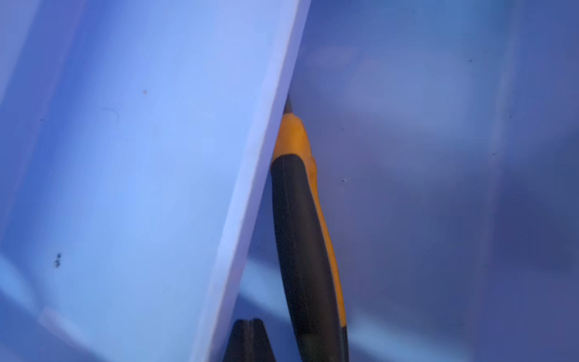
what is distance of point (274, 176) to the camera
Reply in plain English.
Maybe 4.1 inches.
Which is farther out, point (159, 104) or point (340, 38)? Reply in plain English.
Point (340, 38) is further.
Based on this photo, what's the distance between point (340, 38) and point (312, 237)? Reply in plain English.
They're about 5.2 inches apart.
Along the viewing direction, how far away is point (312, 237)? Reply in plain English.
Point (312, 237) sits about 3.7 inches away.
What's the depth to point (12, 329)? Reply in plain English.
Point (12, 329) sits about 3.8 inches away.
